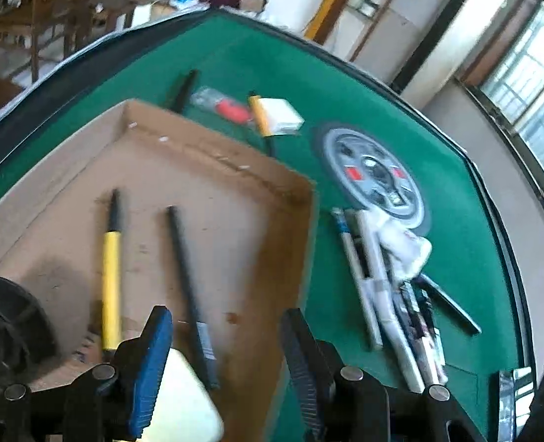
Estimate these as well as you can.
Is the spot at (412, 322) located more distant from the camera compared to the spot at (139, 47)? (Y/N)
N
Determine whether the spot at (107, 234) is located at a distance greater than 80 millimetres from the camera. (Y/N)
Y
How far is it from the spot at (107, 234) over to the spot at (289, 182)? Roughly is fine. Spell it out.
One hundred sixty-five millimetres
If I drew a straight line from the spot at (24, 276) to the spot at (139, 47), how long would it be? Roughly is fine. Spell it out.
Three hundred eighty-two millimetres
